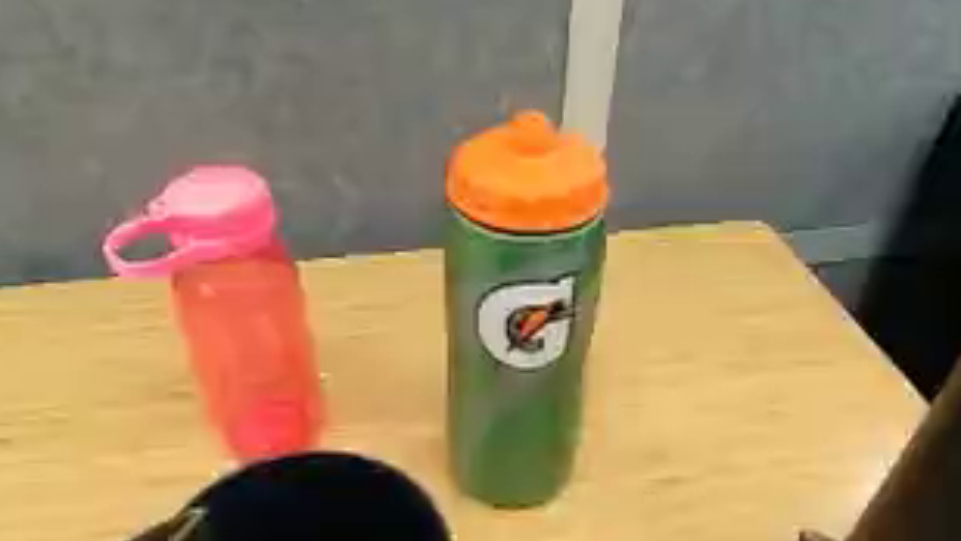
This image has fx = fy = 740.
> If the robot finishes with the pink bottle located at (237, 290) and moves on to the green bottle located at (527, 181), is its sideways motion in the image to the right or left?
Right
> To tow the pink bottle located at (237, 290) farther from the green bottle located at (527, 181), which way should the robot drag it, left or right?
Left
